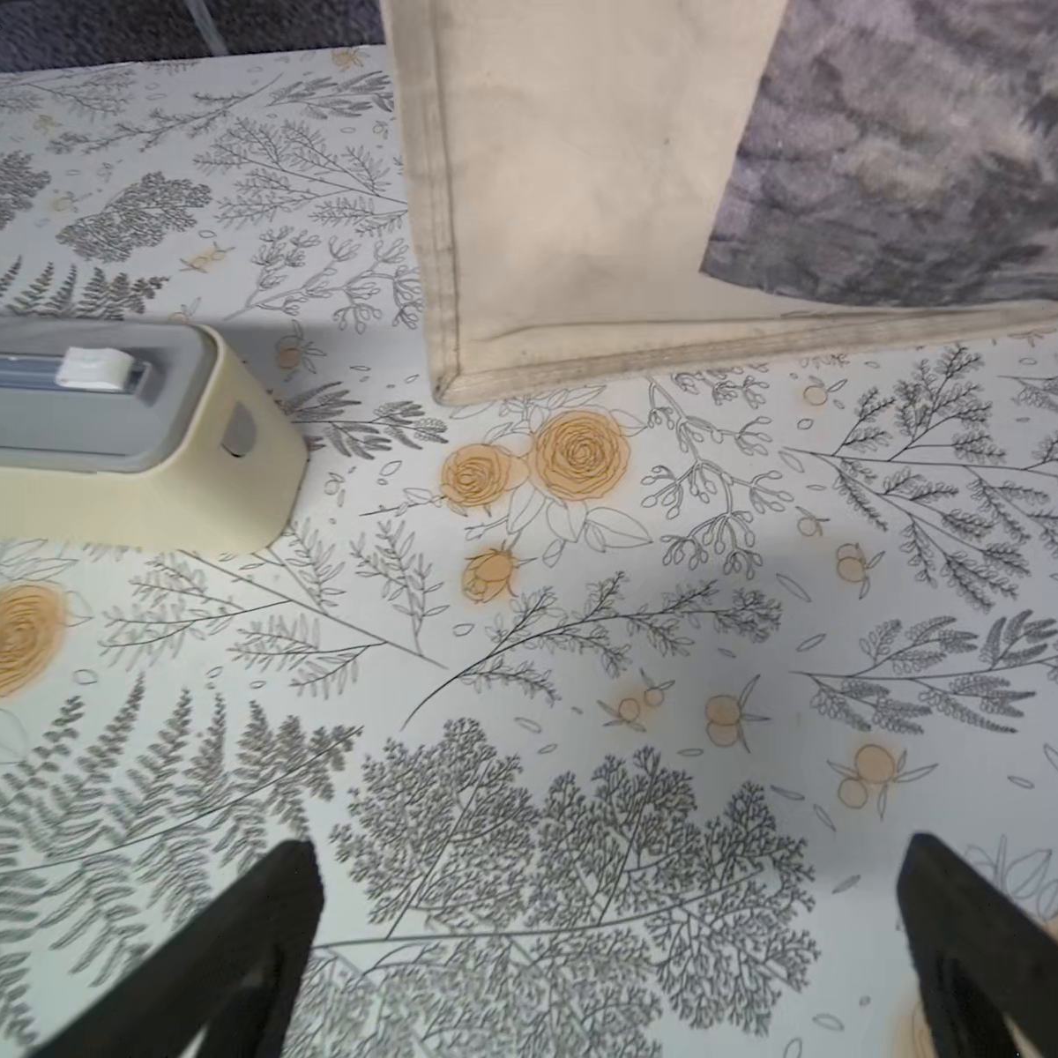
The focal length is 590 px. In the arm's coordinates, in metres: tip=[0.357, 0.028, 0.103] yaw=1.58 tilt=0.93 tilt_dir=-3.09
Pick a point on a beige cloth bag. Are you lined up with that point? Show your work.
Beige cloth bag: pixel (569, 108)
Where the gripper would land if lowered vertically: (620, 862)
Gap right in the image ≈ -0.008 m
Gap up in the image ≈ 0.173 m
Image right, in the arm's axes = (cos(yaw), sin(yaw)) = (cos(1.58), sin(1.58)) = (-0.009, 1.000)
Image up, in the arm's axes = (-sin(yaw), cos(yaw)) = (-1.000, -0.009)
Move = gap right * image right + gap up * image up = -0.008 * (-0.009, 1.000) + 0.173 * (-1.000, -0.009) = (-0.173, -0.010) m
Target = tip + move = (0.357, 0.028) + (-0.173, -0.010) = (0.184, 0.018) m
Distance to move = sqrt((-0.173)^2 + (-0.010)^2) = 0.173 m
Lined up (within 0.02 m)? 0.173 >= 0.02, so no
